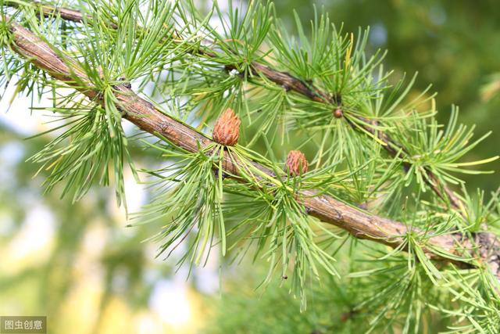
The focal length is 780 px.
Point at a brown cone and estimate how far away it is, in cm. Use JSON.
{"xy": [226, 128], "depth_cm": 27.5}
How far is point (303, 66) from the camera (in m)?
0.33
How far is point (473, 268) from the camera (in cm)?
31.2
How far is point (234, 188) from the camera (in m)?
0.28
